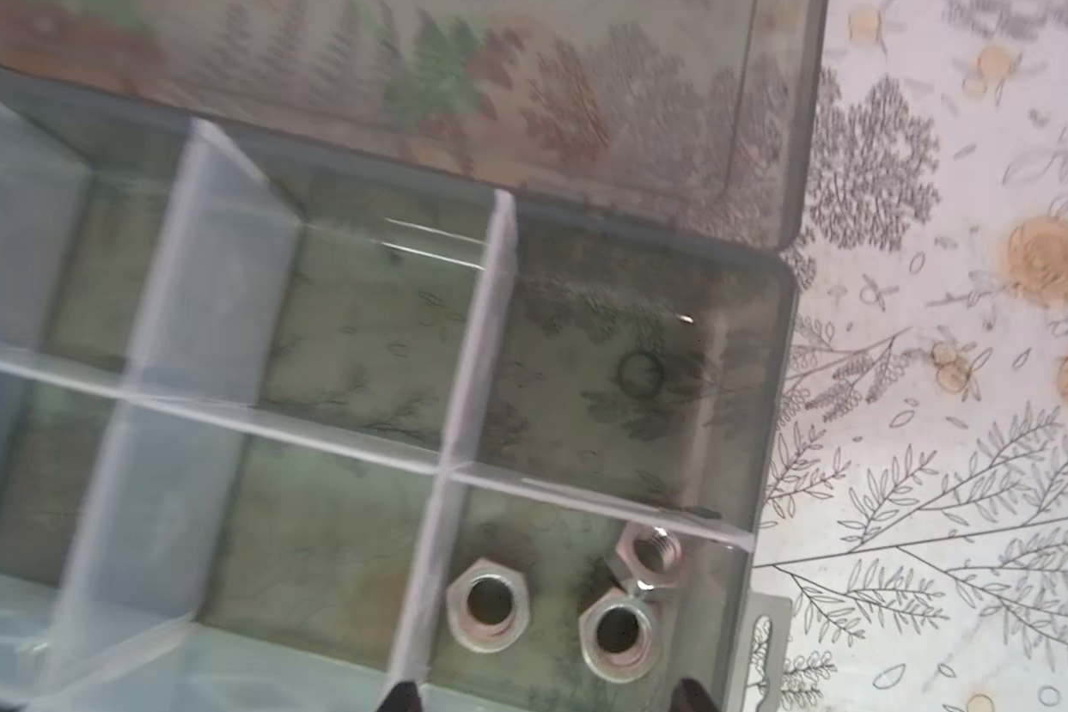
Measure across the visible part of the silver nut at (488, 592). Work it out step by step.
Actual size ≈ 2.6 cm
Endpoints: (488, 560), (488, 653)
Size in pixels = 653 - 560 = 93 px
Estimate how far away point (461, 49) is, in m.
0.203
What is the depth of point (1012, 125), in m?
0.202
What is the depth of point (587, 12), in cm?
20.5
